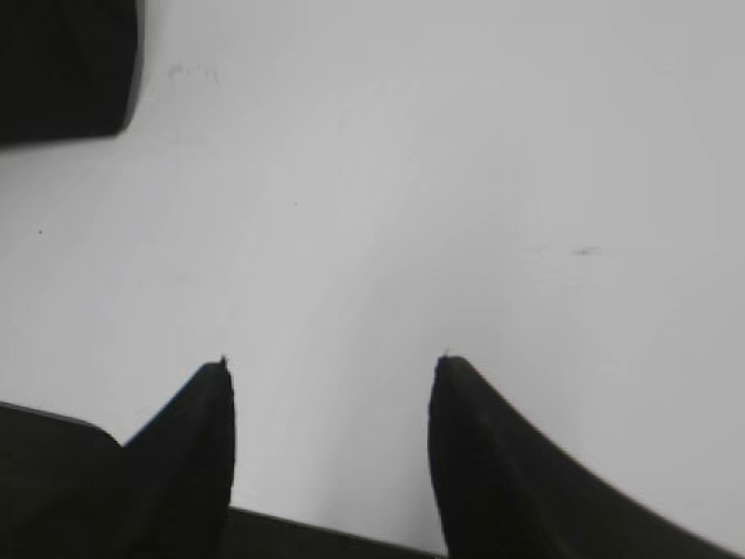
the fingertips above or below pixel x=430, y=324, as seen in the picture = below
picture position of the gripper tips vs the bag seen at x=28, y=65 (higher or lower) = lower
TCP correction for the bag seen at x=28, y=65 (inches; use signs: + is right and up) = -6.4, 1.5
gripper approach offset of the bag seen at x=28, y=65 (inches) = 10.6
